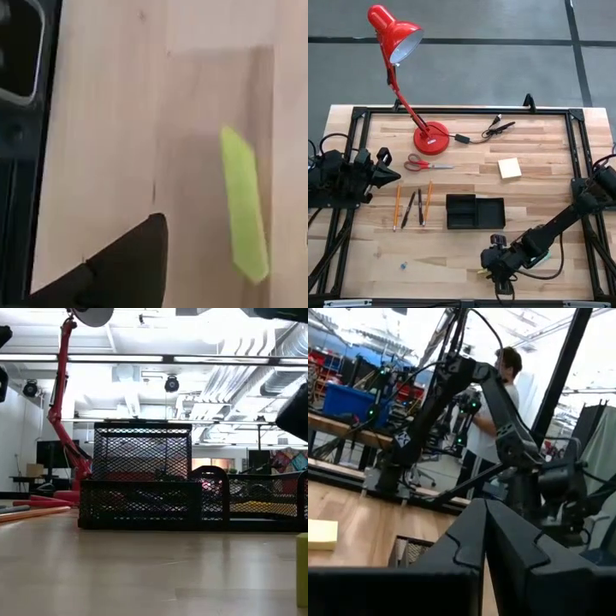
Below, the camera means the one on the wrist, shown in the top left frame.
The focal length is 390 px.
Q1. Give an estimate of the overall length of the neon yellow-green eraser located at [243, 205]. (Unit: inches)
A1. roughly 2.1in

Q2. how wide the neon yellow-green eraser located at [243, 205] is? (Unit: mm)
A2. roughly 12mm

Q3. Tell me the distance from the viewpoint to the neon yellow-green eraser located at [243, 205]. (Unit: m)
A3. roughly 0.136m

